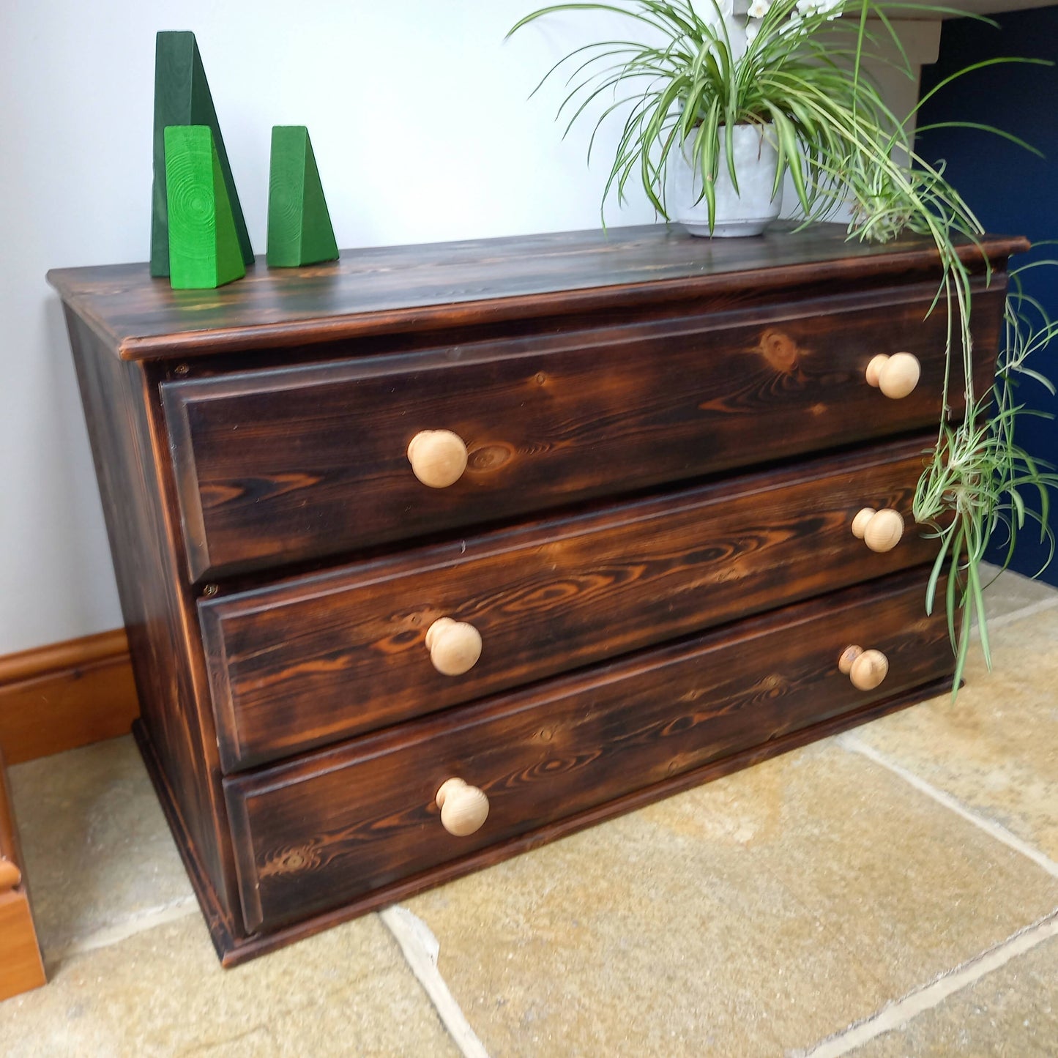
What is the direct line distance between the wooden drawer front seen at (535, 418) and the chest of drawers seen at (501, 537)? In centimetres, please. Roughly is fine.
11 cm
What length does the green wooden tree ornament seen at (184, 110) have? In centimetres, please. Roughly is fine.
22 cm
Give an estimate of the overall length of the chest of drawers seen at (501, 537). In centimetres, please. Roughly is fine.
78 cm
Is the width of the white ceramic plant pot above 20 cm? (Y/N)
N
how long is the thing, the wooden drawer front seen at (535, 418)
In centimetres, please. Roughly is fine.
68 cm
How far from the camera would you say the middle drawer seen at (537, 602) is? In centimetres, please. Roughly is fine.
125 cm
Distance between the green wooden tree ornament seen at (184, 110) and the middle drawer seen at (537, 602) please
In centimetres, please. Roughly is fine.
55 cm
